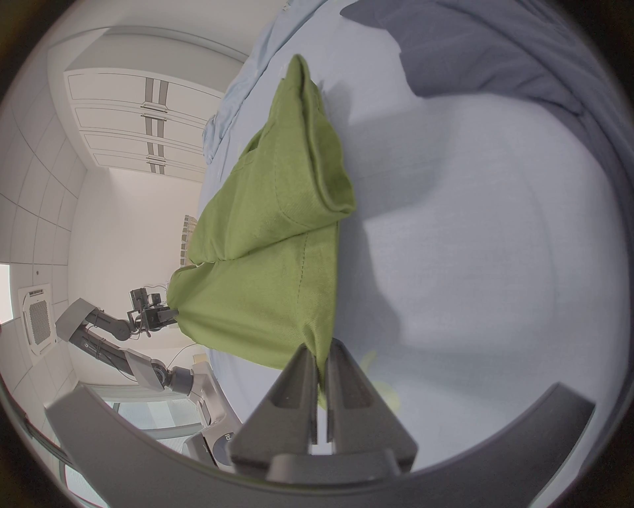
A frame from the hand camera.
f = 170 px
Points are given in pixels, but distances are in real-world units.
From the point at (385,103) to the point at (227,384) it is 19.2 inches.
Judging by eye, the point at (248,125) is 12.2 inches from the camera.
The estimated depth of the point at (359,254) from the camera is 3.5 inches.
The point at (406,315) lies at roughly 2.7 inches from the camera.
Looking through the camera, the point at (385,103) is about 3.1 inches away.
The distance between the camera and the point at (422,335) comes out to 2.4 inches.
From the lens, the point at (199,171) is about 68.1 inches away.
